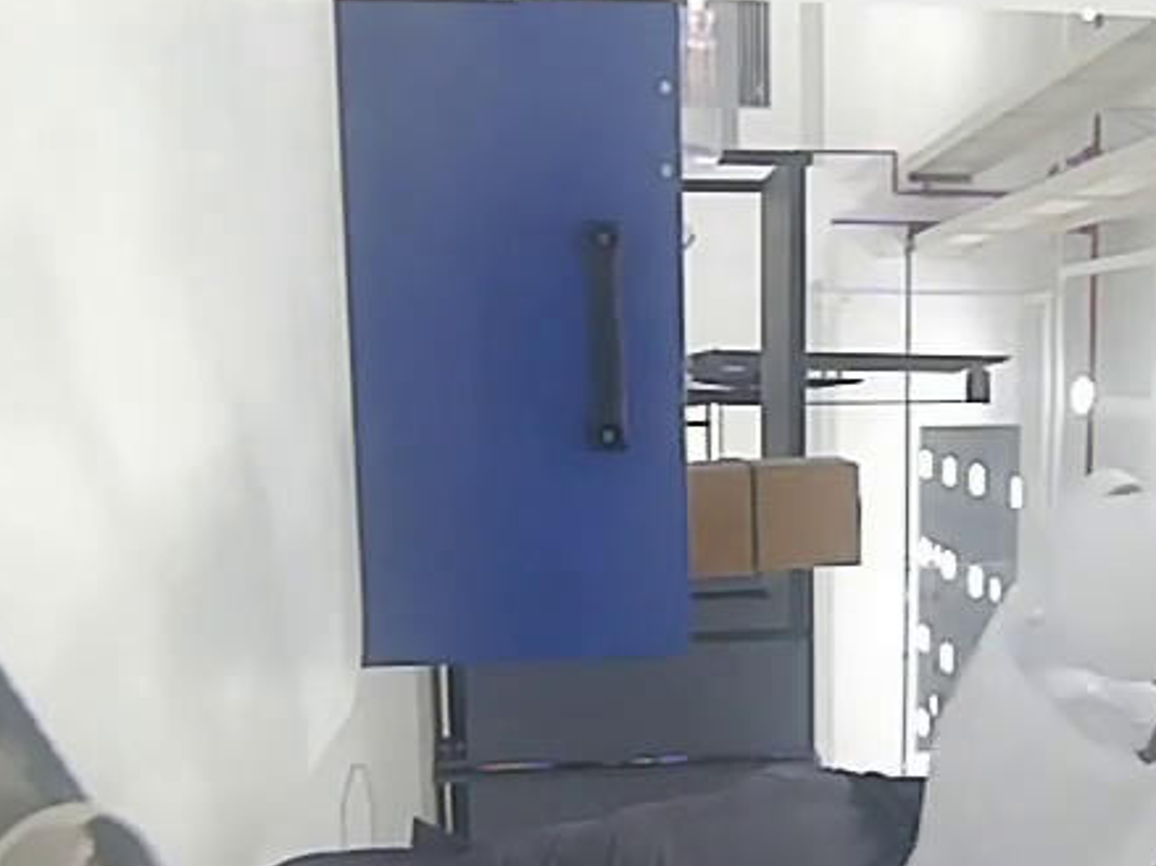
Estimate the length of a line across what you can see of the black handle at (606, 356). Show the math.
Real span ≈ 13.5 cm
Edges: (602, 221), (609, 450)
Span in pixels = √((609 - 602)² + (450 - 221)²) = 229 px
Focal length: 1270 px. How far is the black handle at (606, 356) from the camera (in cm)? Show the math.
Depth = focal length · real span / span in pixels = 1270 · 13.5 / 229 = 74.9 cm
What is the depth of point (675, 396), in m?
0.79
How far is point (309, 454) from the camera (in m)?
0.58
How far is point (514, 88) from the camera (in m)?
0.73
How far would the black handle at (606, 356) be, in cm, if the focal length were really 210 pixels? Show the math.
Depth = focal length · real span / span in pixels = 210 · 13.5 / 229 = 12.4 cm
